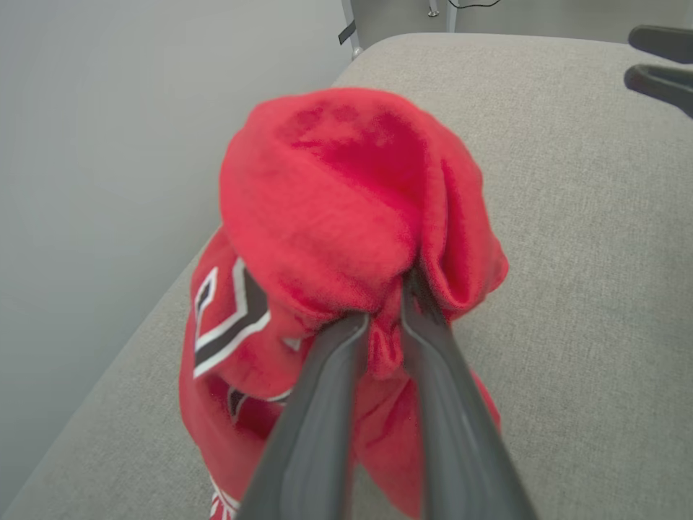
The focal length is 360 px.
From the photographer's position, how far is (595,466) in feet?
0.660

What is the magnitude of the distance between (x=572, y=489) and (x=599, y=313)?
0.391ft

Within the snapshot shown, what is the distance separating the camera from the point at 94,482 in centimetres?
26.8

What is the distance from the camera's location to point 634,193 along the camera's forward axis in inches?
11.35

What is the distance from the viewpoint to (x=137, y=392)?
302 mm

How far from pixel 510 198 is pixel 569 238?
0.061 meters

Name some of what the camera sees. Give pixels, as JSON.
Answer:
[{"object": "bunched red-and-white jersey garment", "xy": [335, 188]}]

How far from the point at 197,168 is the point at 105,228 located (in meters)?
0.154

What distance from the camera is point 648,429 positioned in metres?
0.205

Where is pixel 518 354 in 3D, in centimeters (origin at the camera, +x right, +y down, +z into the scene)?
(12.1, 6.6, 24.0)

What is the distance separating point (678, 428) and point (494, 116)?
0.320 m

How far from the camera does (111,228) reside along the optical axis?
485 millimetres

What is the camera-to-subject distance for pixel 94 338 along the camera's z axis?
20.55 inches

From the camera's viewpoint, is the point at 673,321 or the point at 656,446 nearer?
the point at 656,446

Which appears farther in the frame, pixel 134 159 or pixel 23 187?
pixel 134 159

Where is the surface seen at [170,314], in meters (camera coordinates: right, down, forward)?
(-0.165, 0.051, 0.342)

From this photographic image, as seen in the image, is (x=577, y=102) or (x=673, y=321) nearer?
(x=673, y=321)

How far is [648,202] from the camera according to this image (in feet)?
0.921
